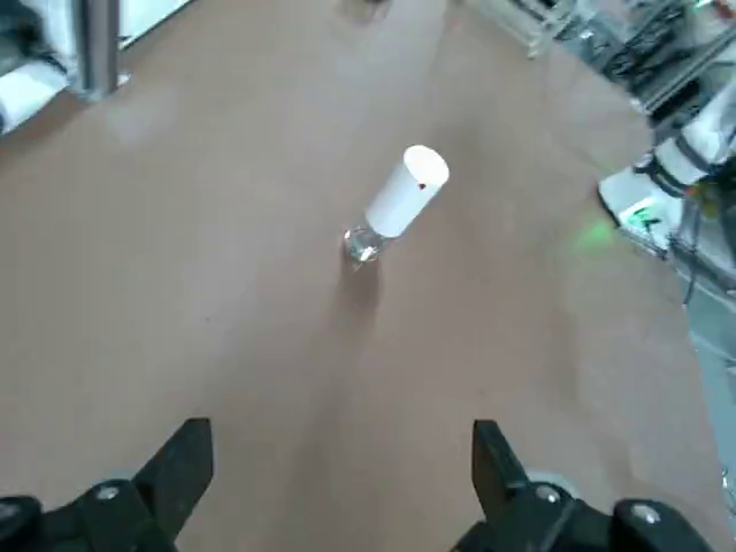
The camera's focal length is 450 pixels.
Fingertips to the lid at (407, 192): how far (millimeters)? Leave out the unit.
404
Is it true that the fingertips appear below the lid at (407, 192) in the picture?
yes
